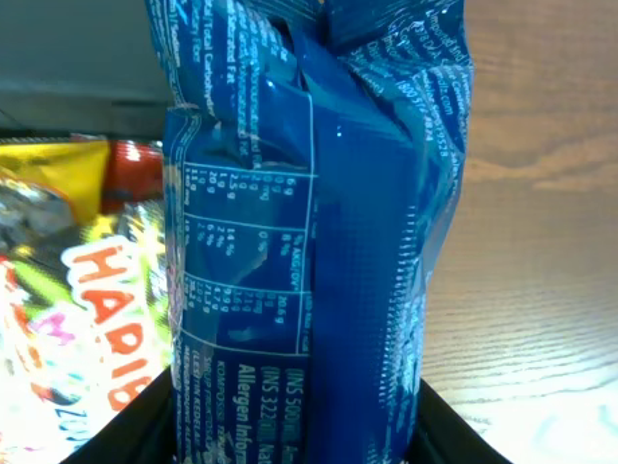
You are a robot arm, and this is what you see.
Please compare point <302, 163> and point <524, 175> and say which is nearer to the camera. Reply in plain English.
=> Closer: point <302, 163>
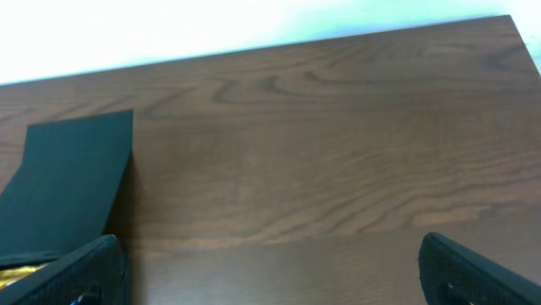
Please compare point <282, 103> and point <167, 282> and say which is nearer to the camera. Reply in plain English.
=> Closer: point <167, 282>
